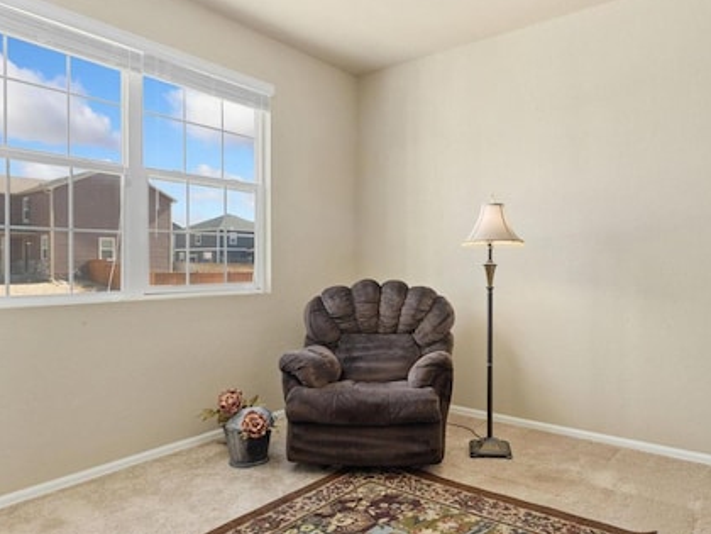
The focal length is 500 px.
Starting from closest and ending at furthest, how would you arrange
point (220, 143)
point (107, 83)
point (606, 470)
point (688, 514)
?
point (688, 514)
point (606, 470)
point (107, 83)
point (220, 143)

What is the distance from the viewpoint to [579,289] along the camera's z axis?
3.06 metres

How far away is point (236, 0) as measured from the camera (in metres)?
3.21

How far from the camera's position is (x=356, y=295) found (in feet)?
11.3

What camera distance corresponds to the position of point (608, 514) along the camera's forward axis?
2076 millimetres

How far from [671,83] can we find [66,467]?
3831mm

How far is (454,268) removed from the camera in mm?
3703

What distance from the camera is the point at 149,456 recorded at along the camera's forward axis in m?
2.99

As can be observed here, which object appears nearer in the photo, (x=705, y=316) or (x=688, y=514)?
(x=688, y=514)

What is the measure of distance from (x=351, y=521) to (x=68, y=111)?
2.47m

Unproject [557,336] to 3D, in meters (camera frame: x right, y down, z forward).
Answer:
(1.34, 0.46, 3.16)

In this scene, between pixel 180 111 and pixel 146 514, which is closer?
pixel 146 514

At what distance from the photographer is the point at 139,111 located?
10.1ft

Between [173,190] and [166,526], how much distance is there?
191 cm

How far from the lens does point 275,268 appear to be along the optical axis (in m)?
3.71

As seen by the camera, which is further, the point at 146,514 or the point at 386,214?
the point at 386,214

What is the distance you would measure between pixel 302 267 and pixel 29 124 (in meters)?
1.82

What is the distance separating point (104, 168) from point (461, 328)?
2.46m

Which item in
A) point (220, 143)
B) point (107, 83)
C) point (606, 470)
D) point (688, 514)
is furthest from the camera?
point (220, 143)

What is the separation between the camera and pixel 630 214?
9.39 ft

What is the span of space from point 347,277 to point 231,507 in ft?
7.30

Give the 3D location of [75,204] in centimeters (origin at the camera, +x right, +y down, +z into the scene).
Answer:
(-143, -32, 284)

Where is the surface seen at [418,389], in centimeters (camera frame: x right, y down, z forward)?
(35, 66, 265)
